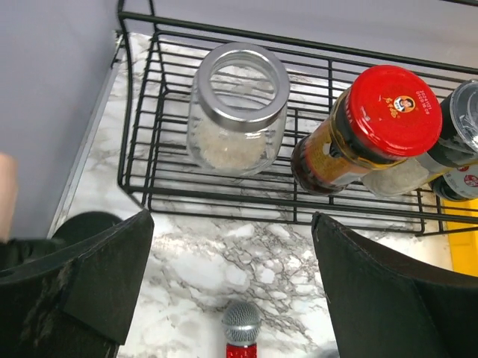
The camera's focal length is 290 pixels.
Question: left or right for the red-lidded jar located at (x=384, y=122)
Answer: Right.

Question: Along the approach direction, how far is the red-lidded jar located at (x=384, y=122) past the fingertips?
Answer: About 6.5 cm.

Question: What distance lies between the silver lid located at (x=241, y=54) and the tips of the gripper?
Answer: About 13.2 cm.

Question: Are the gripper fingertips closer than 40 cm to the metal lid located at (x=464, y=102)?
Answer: Yep.

